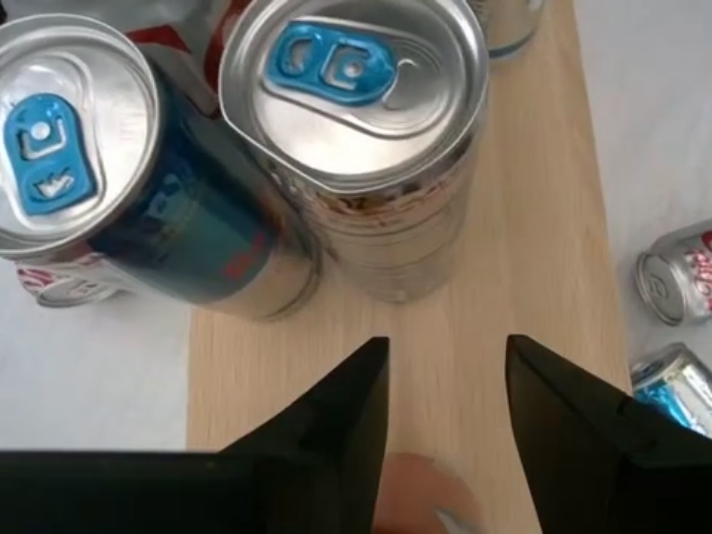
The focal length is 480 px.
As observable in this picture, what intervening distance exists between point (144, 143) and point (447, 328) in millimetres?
147

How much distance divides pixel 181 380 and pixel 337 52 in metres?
0.338

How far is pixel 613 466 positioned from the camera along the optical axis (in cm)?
5.7

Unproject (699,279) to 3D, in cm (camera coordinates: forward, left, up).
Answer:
(27.6, -21.1, -0.8)

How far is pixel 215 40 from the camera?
0.143 metres

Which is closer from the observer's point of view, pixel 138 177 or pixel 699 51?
pixel 138 177

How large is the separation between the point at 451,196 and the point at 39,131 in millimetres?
86

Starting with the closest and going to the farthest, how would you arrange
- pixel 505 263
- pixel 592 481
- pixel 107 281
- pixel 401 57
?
1. pixel 592 481
2. pixel 401 57
3. pixel 107 281
4. pixel 505 263

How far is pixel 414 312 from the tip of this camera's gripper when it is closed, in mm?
106

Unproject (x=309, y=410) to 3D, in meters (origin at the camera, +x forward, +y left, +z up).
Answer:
(0.071, 0.007, -0.021)

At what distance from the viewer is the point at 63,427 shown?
1.268 feet

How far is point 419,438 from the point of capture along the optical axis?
202 mm

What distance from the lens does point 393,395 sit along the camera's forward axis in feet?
0.682

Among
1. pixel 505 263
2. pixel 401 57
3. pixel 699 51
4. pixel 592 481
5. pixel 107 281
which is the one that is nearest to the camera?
pixel 592 481

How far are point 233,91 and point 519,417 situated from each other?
84mm

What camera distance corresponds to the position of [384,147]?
0.089 metres

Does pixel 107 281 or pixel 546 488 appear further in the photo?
pixel 107 281

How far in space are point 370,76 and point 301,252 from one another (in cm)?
11.1

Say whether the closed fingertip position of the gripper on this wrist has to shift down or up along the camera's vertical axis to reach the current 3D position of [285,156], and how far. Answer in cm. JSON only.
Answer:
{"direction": "up", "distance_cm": 4.1}

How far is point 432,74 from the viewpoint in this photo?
0.090m

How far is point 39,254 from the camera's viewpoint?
0.313 ft

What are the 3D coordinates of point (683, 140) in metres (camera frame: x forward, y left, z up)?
(0.351, -0.255, 0.099)

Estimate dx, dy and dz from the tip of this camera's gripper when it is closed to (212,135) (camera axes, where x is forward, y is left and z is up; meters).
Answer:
(0.017, 0.056, 0.053)

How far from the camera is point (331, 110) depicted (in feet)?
0.299

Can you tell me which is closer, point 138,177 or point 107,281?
point 138,177

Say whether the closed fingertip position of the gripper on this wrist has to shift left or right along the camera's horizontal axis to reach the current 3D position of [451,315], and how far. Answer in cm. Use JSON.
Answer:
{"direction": "right", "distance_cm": 2.3}

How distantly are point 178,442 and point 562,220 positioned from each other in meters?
0.316
